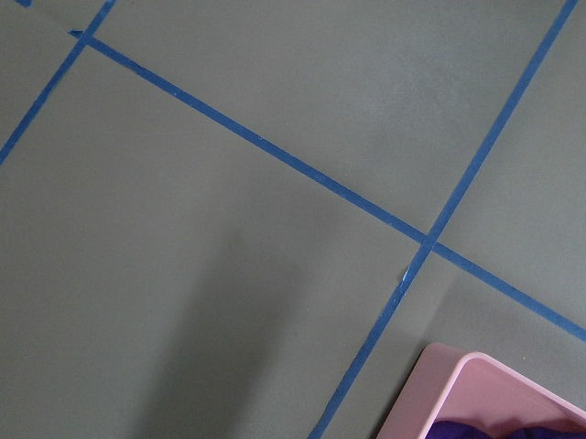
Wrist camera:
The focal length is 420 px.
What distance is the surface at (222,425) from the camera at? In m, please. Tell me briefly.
0.387 m.

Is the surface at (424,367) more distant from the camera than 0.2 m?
Yes.

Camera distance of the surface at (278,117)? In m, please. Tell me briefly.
0.420 m from the camera.

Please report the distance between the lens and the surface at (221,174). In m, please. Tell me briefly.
Close to 0.414 m.

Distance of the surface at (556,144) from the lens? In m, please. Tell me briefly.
Approximately 0.410 m.

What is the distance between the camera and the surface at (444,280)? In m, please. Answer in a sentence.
The surface at (444,280) sits about 0.398 m away.

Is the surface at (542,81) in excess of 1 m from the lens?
No.

